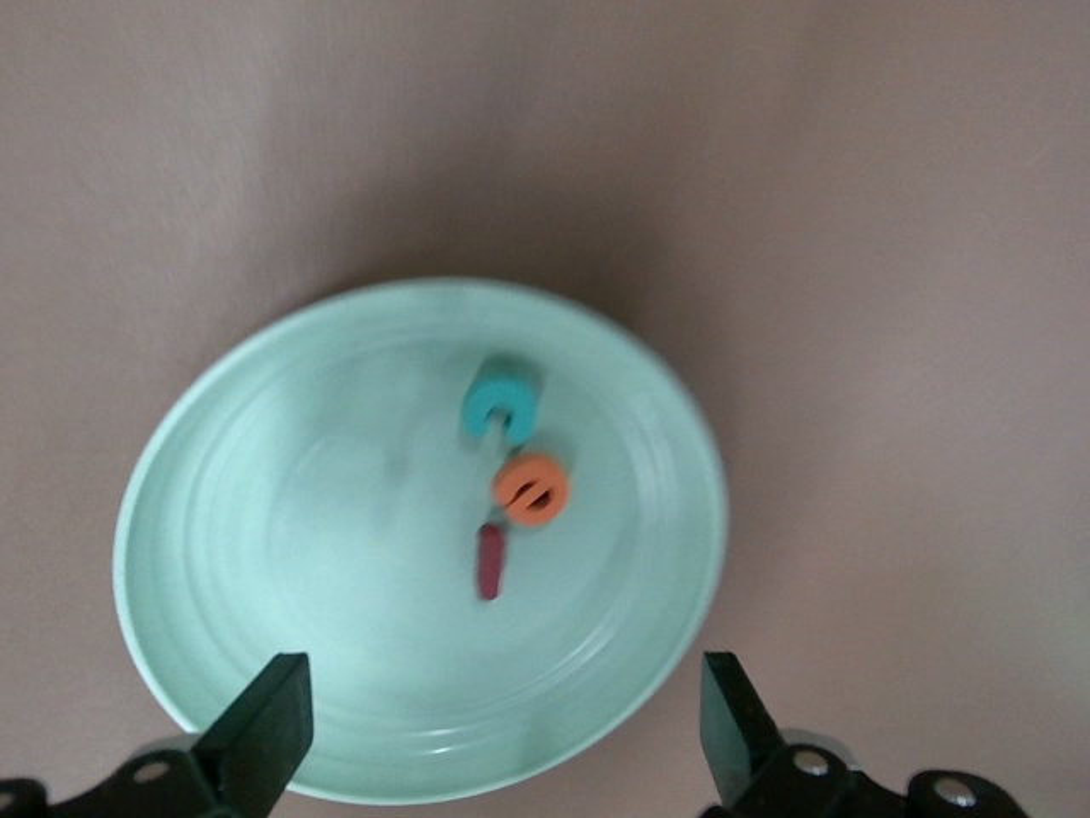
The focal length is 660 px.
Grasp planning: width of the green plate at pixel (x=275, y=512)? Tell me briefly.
Just about 20 centimeters.
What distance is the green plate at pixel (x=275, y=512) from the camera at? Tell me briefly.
The camera is 22 centimeters from the green plate at pixel (x=275, y=512).
